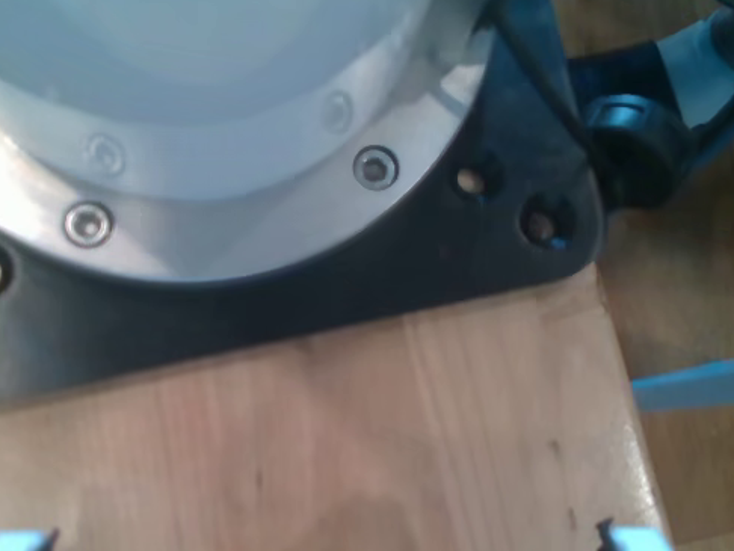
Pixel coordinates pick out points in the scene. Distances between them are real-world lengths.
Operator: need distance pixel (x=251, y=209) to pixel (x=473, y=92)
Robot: 2.1 inches
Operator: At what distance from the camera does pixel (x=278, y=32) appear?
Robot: 3.4 inches
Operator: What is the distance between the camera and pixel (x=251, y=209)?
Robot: 5.6 inches
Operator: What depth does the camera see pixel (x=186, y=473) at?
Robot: 6.9 inches
